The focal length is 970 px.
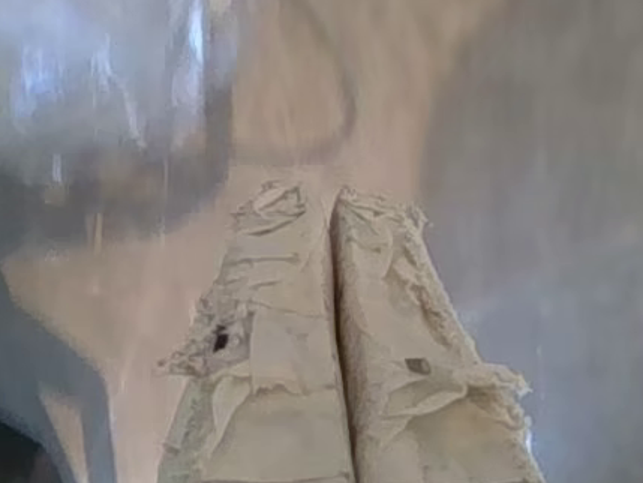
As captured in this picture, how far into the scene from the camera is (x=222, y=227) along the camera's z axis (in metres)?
0.643

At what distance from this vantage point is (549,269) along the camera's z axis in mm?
685

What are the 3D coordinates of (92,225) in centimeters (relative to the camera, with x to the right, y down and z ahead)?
(-15.0, -1.0, 62.5)

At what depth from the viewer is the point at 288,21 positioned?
61.1cm

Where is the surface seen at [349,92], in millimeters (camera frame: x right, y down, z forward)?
(17, -95, 629)

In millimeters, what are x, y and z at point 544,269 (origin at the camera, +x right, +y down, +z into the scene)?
(152, 19, 684)

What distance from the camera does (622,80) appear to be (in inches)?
25.84

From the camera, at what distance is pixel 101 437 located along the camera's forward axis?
666mm

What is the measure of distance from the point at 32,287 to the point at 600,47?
40.1cm

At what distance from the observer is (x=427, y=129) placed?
2.113 feet

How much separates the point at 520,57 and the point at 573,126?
6.0cm

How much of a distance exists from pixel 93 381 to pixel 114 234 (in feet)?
0.346

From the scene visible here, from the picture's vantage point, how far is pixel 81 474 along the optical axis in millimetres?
671

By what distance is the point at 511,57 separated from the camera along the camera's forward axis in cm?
64.0

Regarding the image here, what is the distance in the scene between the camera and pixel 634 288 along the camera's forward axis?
2.291 ft

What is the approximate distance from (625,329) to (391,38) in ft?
0.881
